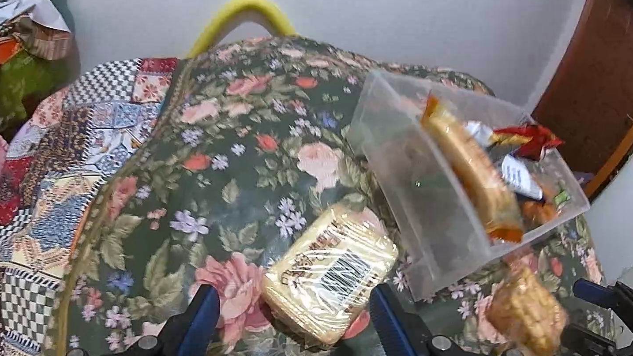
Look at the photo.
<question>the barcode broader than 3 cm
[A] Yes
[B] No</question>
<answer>B</answer>
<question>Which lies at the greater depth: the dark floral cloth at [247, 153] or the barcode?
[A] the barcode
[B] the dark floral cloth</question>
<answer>B</answer>
